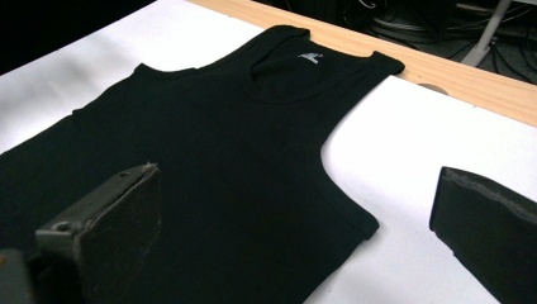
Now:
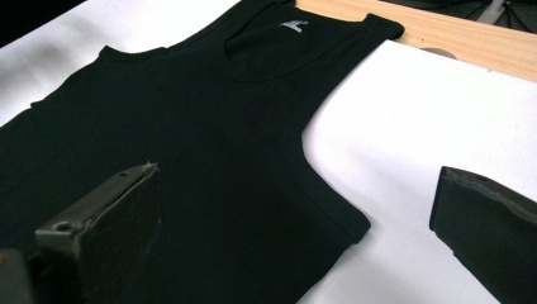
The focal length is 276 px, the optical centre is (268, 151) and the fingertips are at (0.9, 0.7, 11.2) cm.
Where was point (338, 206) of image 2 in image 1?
[352, 209]
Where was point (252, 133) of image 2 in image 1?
[278, 147]
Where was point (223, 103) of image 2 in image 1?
[251, 120]
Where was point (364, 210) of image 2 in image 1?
[373, 213]
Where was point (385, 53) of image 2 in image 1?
[389, 86]
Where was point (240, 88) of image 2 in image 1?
[265, 108]
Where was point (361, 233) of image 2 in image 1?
[371, 231]
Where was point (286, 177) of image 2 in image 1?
[308, 185]
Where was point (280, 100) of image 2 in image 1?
[301, 121]
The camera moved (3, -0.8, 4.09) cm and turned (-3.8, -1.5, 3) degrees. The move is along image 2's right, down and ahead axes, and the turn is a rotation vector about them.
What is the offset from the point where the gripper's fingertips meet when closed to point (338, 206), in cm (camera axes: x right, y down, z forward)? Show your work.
Match in image 1: (352, 209)
Lens distortion: small
Corrected for the turn = (352, 209) rotated by (3.8, 1.5, -3) degrees = (361, 186)
Disparity in x = 361 − 338 = 23 px
Pixels from centre = 361 − 268 = 93 px
Depth = (focal length × move right − pixels from centre × move ahead) ÷ disparity = (276 × 3 − 93 × 4.09) ÷ 23 = (828 − 380.37) ÷ 23 = 447.63 ÷ 23 = 19.5 cm
Right of the camera = (x − centre x) × depth ÷ focal length = (338 − 268) × 19.5 ÷ 276 = 4.9 cm
Down from the camera = (y − centre y) × depth ÷ focal length = (206 − 151) × 19.5 ÷ 276 = 3.9 cm
Offset = (right, down, depth) − fingertips = (4.9, 3.9, 19.5) − (0.9, 0.7, 11.2) = (4.0, 3.2, 8.3) cm
Would the fingertips close on that exact spot? no
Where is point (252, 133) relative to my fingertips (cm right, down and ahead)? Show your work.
Match in image 1: (278, 147)
Lens distortion: small
Corrected for the turn = (278, 147) rotated by (3.8, 1.5, -3) degrees = (285, 128)
Disparity in x = 285 − 252 = 33 px
Pixels from centre = 285 − 268 = 17 px
Depth = (focal length × move right − pixels from centre × move ahead) ÷ disparity = (276 × 3 − 17 × 4.09) ÷ 33 = (828 − 69.53) ÷ 33 = 758.47 ÷ 33 = 23.0 cm
Right of the camera = (x − centre x) × depth ÷ focal length = (252 − 268) × 23.0 ÷ 276 = -1.3 cm
Down from the camera = (y − centre y) × depth ÷ focal length = (133 − 151) × 23.0 ÷ 276 = -1.5 cm
Offset = (right, down, depth) − fingertips = (-1.3, -1.5, 23.0) − (0.9, 0.7, 11.2) = (-2.2, -2.2, 11.8) cm
Would the fingertips close on that exact spot? no
